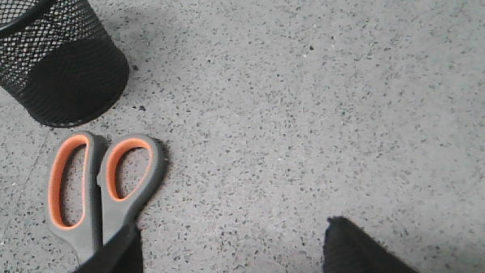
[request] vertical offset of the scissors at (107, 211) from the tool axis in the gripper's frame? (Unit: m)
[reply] down: 0.052
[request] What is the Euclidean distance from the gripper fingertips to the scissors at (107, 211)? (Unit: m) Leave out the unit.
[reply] 0.146
